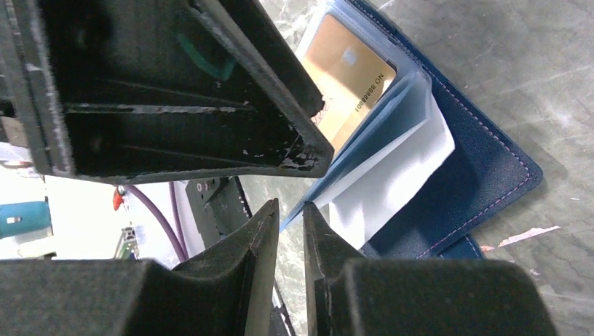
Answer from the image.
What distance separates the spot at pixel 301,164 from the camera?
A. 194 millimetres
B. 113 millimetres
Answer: B
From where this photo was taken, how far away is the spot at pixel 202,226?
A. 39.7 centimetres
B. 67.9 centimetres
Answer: A
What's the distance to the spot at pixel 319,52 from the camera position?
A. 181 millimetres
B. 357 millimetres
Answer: A
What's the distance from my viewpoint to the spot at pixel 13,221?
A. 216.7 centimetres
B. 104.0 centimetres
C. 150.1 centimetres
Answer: A
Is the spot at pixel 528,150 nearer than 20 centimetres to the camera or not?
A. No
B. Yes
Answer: B
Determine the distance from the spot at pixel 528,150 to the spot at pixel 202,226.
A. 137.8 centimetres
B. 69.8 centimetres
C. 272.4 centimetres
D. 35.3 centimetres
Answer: D
